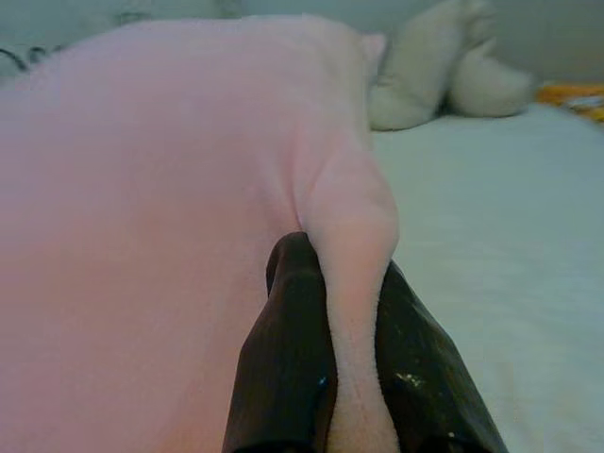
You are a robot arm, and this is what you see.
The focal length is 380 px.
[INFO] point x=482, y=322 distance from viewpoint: 0.383 metres.
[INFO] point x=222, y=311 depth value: 0.100 metres.
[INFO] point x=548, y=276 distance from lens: 0.432 metres.
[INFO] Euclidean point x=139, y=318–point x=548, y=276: 0.462 metres.
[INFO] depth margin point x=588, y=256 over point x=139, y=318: 0.351 metres.
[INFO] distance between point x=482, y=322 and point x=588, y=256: 0.184 metres.
